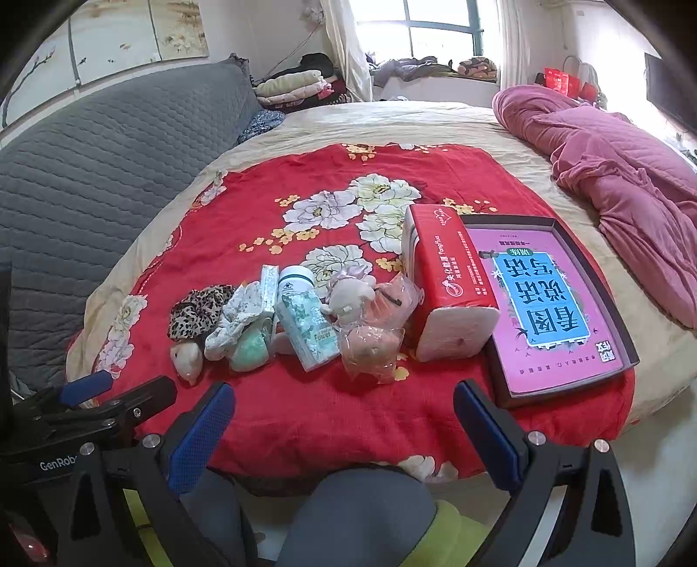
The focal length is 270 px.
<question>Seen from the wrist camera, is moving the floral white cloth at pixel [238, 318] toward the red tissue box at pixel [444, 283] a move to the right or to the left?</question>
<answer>right</answer>
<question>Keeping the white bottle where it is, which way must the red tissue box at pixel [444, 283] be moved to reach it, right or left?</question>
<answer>left</answer>
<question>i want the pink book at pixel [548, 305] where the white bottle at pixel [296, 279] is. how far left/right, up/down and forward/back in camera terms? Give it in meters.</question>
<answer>0.337 meters left, then 0.033 meters up, then 0.042 meters forward</answer>
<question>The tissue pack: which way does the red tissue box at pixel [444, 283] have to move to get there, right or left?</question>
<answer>left</answer>
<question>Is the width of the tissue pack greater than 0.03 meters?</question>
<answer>yes</answer>
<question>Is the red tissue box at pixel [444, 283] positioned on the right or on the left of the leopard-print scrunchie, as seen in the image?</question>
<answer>right</answer>
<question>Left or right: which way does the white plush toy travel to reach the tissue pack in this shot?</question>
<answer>right</answer>
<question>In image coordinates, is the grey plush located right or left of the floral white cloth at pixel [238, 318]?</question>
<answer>right</answer>
